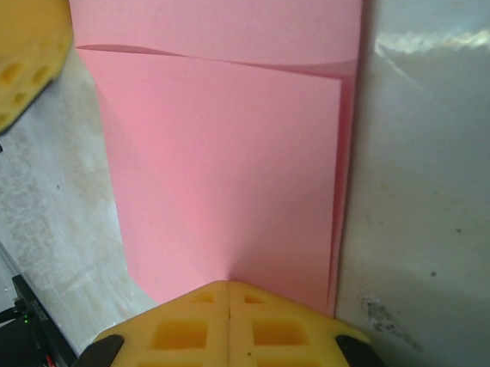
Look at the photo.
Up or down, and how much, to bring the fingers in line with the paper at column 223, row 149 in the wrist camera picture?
1.7 inches up
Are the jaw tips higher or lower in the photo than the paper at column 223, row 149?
lower
